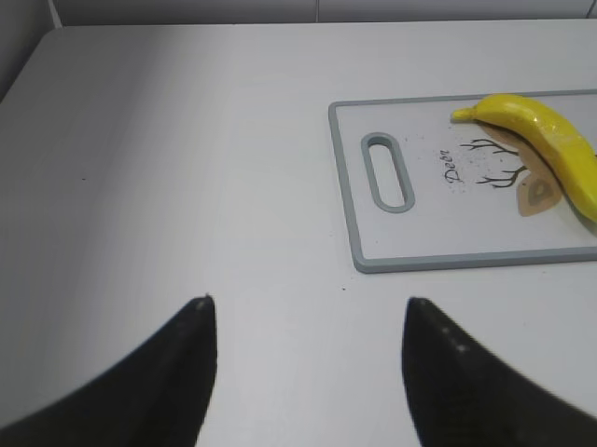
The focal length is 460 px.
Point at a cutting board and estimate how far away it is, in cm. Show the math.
Location: (442, 195)
Edges: (341, 188), (553, 176)
Size in pixels = √((553 − 341)² + (188 − 176)²) = 212 px
True size ≈ 20.9 cm
Distance from the camera = focal length × true size ÷ size in pixels = 460 × 20.9 ÷ 212 = 45.3 cm
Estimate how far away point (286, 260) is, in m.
0.400
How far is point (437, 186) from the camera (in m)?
0.448
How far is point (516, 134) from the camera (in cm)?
49.2
